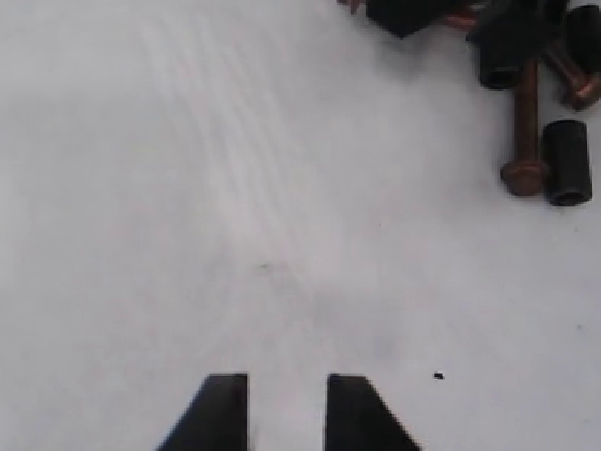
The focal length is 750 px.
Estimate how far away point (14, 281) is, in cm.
28.5
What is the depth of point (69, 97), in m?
0.324
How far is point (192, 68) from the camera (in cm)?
34.2
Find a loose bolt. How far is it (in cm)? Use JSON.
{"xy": [528, 125], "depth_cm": 34.0}
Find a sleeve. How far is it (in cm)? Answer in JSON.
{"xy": [564, 160], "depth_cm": 32.9}
